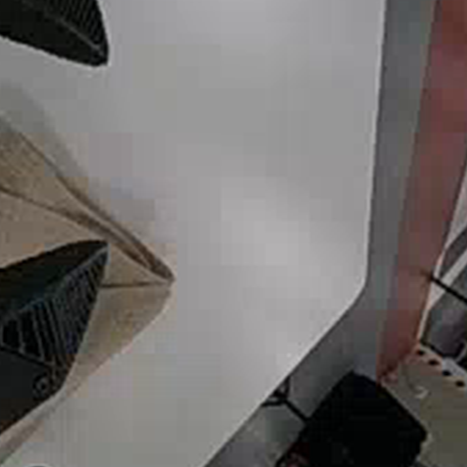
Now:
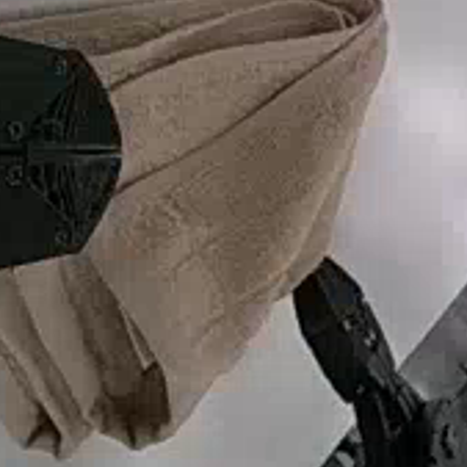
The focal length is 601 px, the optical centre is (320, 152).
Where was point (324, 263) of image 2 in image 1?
hidden
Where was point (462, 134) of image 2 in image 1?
[267, 258]
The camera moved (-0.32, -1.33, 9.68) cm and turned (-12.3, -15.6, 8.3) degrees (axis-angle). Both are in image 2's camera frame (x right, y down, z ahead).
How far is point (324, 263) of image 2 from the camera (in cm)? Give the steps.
Match in image 1: hidden, so can't triangulate
Estimated depth: about 37.3 cm
